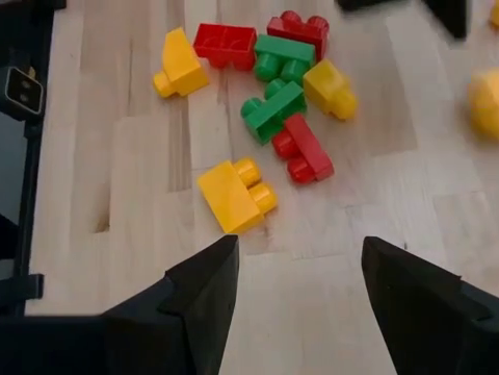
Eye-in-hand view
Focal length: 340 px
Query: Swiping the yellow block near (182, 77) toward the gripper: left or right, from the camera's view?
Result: right
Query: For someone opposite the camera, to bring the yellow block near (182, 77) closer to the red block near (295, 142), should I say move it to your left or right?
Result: left
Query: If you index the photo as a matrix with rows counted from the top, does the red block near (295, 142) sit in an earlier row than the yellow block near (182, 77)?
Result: no
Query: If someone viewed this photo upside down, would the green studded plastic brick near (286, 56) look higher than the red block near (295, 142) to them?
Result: no
